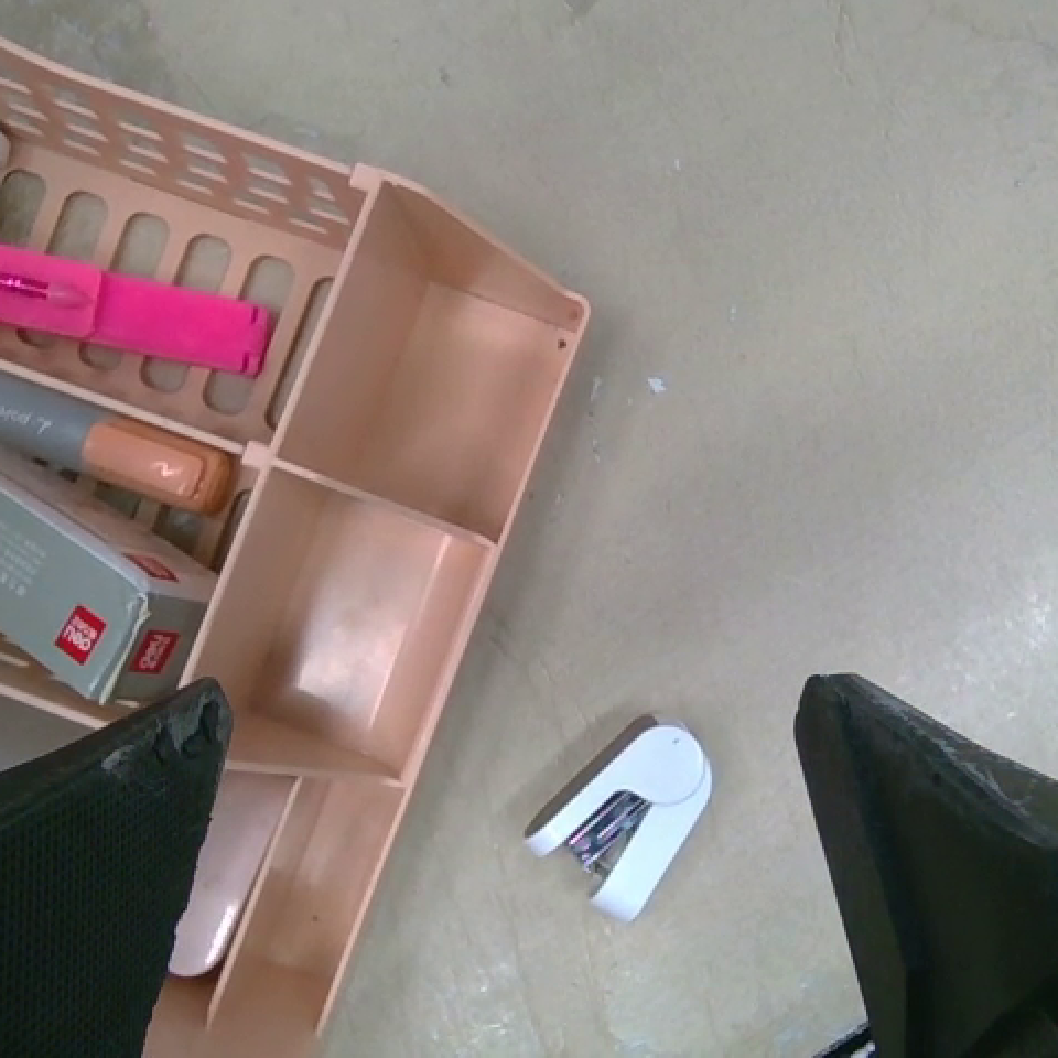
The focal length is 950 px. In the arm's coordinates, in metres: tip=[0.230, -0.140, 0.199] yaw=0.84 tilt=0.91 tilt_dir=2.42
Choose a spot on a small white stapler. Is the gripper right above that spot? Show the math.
Small white stapler: at (629, 816)
Spot straight below the gripper: (558, 652)
Offset right in the picture ≈ 0.024 m
Offset up in the picture ≈ -0.052 m
Picture right, in the arm's axes = (cos(yaw), sin(yaw)) = (cos(0.84), sin(0.84)) = (0.667, 0.745)
Picture up, in the arm's axes = (-sin(yaw), cos(yaw)) = (-0.745, 0.667)
Move = offset right * picture right + offset up * picture up = 0.024 * (0.667, 0.745) + (-0.052) * (-0.745, 0.667) = (0.055, -0.017) m
Goal = tip + move = (0.230, -0.140) + (0.055, -0.017) = (0.285, -0.157) m
Distance to move = sqrt(0.055^2 + (-0.017)^2) = 0.058 m
Lined up (within 0.02 m)? 0.058 >= 0.02, so no
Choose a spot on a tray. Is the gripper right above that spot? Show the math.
Tray: at (404, 397)
Spot straight below the gripper: (558, 652)
Offset right in the picture ≈ -0.055 m
Offset up in the picture ≈ 0.090 m
Picture right, in the arm's axes = (cos(yaw), sin(yaw)) = (cos(0.84), sin(0.84)) = (0.667, 0.745)
Picture up, in the arm's axes = (-sin(yaw), cos(yaw)) = (-0.745, 0.667)
Move = offset right * picture right + offset up * picture up = -0.055 * (0.667, 0.745) + 0.090 * (-0.745, 0.667) = (-0.104, 0.019) m
Goal = tip + move = (0.230, -0.140) + (-0.104, 0.019) = (0.126, -0.121) m
Distance to move = sqrt((-0.104)^2 + 0.019^2) = 0.106 m
Lined up (within 0.02 m)? 0.106 >= 0.02, so no
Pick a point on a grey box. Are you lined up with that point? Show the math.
Grey box: at (29, 563)
Spot straight below the gripper: (558, 652)
Offset right in the picture ≈ -0.144 m
Offset up in the picture ≈ 0.026 m
Picture right, in the arm's axes = (cos(yaw), sin(yaw)) = (cos(0.84), sin(0.84)) = (0.667, 0.745)
Picture up, in the arm's axes = (-sin(yaw), cos(yaw)) = (-0.745, 0.667)
Move = offset right * picture right + offset up * picture up = -0.144 * (0.667, 0.745) + 0.026 * (-0.745, 0.667) = (-0.115, -0.090) m
Goal = tip + move = (0.230, -0.140) + (-0.115, -0.090) = (0.115, -0.230) m
Distance to move = sqrt((-0.115)^2 + (-0.090)^2) = 0.146 m
Lined up (within 0.02 m)? 0.146 >= 0.02, so no
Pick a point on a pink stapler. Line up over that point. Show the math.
Pink stapler: at (7, 283)
Spot straight below the gripper: (558, 652)
Offset right in the picture ≈ -0.178 m
Offset up in the picture ≈ 0.118 m
Picture right, in the arm's axes = (cos(yaw), sin(yaw)) = (cos(0.84), sin(0.84)) = (0.667, 0.745)
Picture up, in the arm's axes = (-sin(yaw), cos(yaw)) = (-0.745, 0.667)
Move = offset right * picture right + offset up * picture up = -0.178 * (0.667, 0.745) + 0.118 * (-0.745, 0.667) = (-0.207, -0.054) m
Goal = tip + move = (0.230, -0.140) + (-0.207, -0.054) = (0.023, -0.194) m
Distance to move = sqrt((-0.207)^2 + (-0.054)^2) = 0.214 m
Lined up before moving (within 0.02 m)? 0.214 >= 0.02, so no
